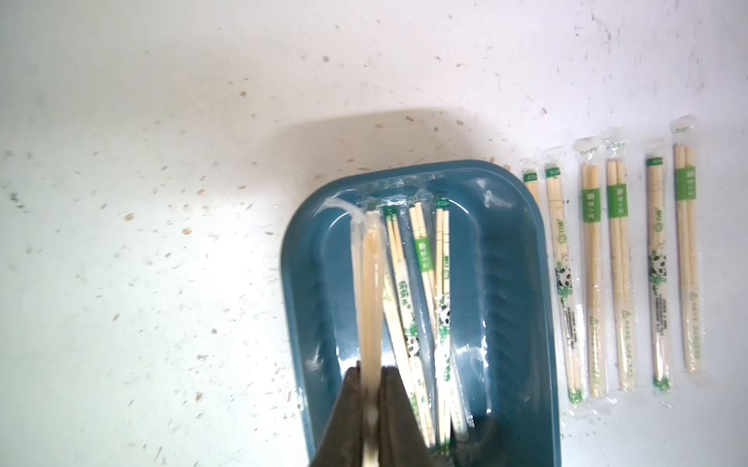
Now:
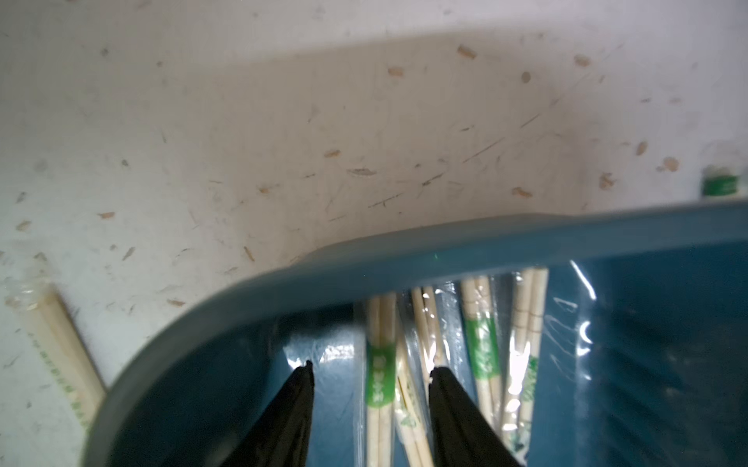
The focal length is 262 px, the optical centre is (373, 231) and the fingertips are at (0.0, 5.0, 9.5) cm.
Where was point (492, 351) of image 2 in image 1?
[427, 255]
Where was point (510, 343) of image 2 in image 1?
[436, 247]
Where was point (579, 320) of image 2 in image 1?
[473, 241]
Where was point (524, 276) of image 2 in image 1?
[437, 214]
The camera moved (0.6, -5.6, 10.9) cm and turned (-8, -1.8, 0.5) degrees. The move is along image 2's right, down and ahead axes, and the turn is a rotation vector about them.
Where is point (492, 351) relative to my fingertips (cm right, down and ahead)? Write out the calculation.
In image 1: (427, 255)
Lens distortion: small
Corrected for the turn = (427, 255) rotated by (8, 1.8, -0.5) degrees = (436, 218)
Parallax in y = 218 − 351 = -133 px
Pixels from centre = 218 − 231 = -13 px
Depth = (focal length × move down − pixels from centre × move ahead) ÷ parallax = (262 × (-5.6) − (-13) × 10.9) ÷ (-133) = (-1467.2 − (-141.7)) ÷ (-133) = -1325.5 ÷ (-133) = 10.0 cm
Right of the camera ≈ 4.6 cm
Down from the camera ≈ 4.3 cm
Offset = (right, down, depth) − fingertips = (4.6, 4.3, 10.0) − (0.0, 5.0, 9.5) = (4.6, -0.7, 0.5) cm
Is that point where the fingertips would close? maybe
